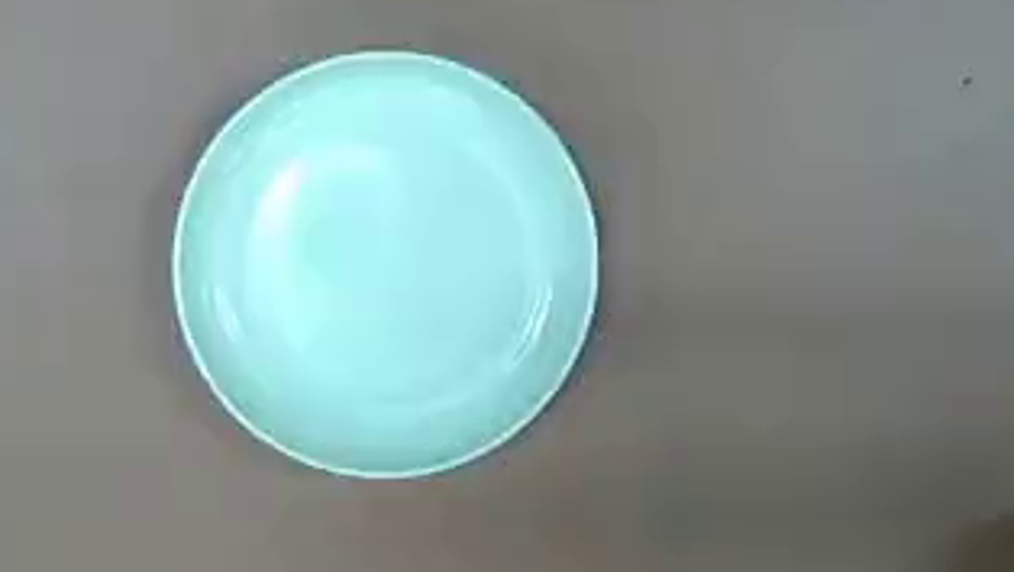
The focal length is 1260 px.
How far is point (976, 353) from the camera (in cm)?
62.3
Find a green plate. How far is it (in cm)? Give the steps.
Location: (385, 237)
Edges: (385, 53), (385, 476)
Apparent size = 476 - 53 = 423 px
Physical size ≈ 20.0 cm
Depth = focal length × physical size / apparent size = 1260 × 20.0 / 423 = 59.6 cm
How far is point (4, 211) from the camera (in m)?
0.606
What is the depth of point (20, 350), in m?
0.616
